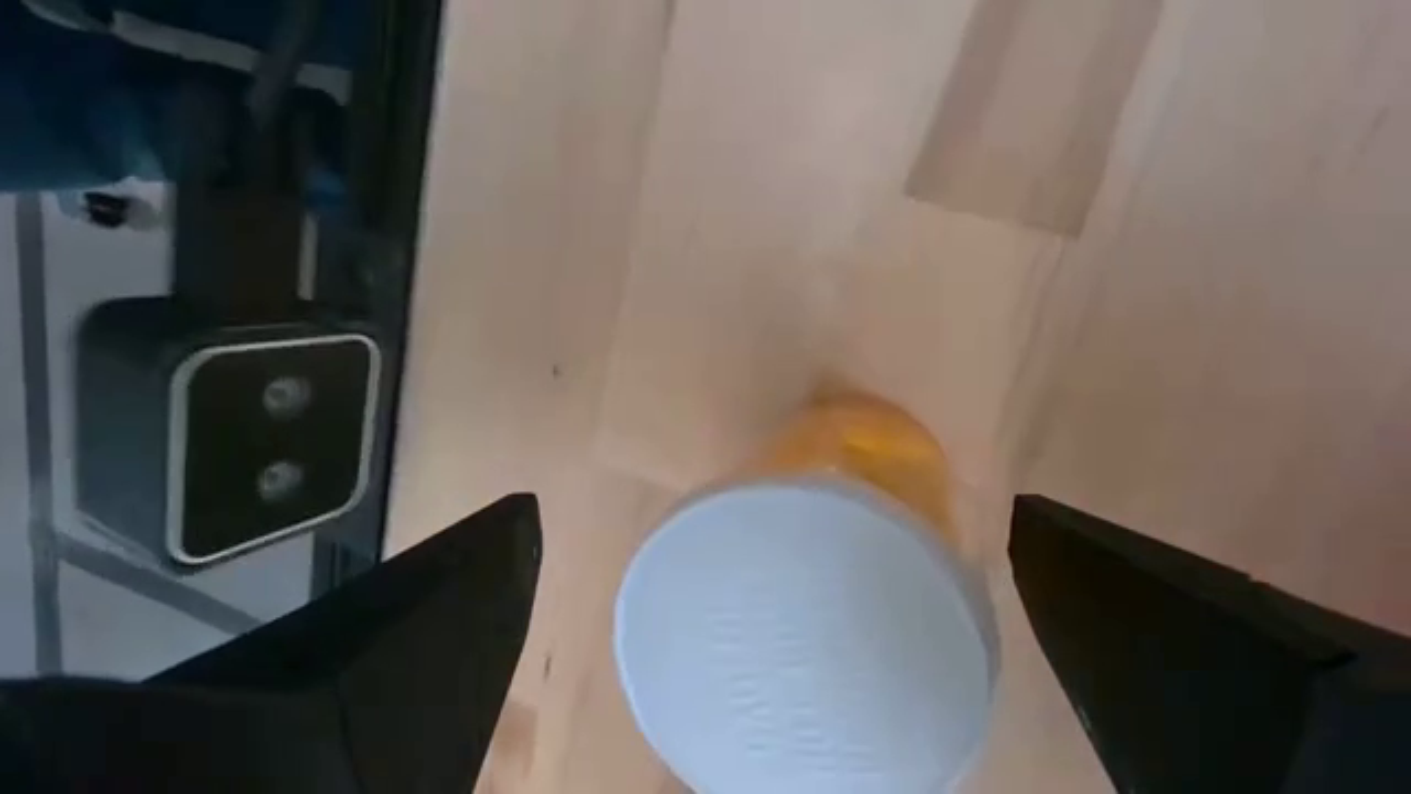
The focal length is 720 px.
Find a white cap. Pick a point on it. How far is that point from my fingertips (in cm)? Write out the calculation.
Where the fingertips would meet: at (785, 520), depth ≈ 10.9 cm
White cap: at (805, 647), depth ≈ 8.1 cm
Ahead = object depth − fingertip depth = 8.1 − 10.9 = -2.8 cm
Right of the fingertips ≈ 0.0 cm
Down from the fingertips ≈ 1.0 cm
Distance = √(ahead² + right² + down²) = √((-2.8)² + 0.0² + 1.0²) = 3.0 cm
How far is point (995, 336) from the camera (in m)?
0.131
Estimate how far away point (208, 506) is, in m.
0.131
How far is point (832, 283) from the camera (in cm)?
13.8
